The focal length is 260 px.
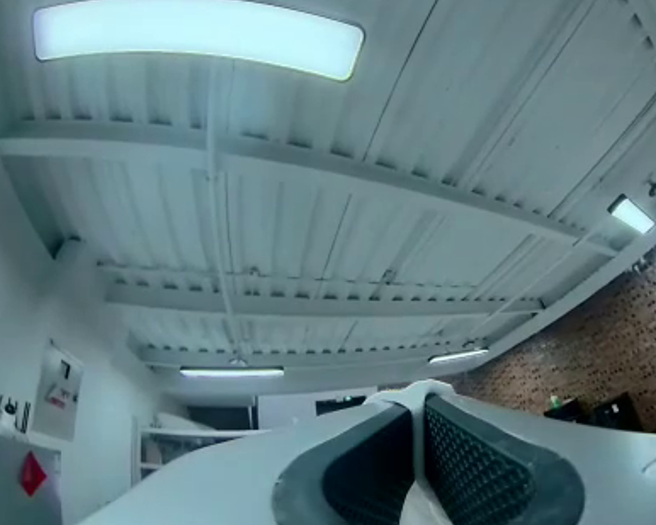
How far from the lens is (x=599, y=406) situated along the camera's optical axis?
1702mm

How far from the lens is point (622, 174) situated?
3.991 feet

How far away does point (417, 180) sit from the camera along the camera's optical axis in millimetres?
1400

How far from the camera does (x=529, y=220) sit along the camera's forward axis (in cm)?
155.4

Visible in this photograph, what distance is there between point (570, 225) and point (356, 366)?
3.606 metres

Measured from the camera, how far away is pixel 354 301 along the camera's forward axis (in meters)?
2.570

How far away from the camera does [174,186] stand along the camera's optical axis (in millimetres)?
1477

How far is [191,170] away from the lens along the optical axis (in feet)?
4.633

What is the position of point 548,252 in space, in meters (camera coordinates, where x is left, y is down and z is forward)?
(-2.362, -0.116, 2.110)

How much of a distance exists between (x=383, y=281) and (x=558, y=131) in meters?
1.873

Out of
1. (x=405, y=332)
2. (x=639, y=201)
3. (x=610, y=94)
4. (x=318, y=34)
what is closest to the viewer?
(x=318, y=34)

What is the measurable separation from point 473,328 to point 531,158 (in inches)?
123.78

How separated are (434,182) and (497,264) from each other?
1.434m

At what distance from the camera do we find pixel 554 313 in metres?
2.804

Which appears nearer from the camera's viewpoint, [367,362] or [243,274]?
[243,274]

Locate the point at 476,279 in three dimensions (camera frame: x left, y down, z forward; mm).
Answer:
(-1590, 192, 2444)

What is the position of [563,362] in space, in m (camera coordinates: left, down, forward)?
(-3.343, 1.557, 2.571)

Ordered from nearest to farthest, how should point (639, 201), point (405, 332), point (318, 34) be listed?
point (318, 34) → point (639, 201) → point (405, 332)

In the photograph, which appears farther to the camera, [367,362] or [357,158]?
[367,362]

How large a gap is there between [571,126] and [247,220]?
2.244m

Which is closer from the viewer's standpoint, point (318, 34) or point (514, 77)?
point (318, 34)

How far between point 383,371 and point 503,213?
344.7cm

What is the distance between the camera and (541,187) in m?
1.460
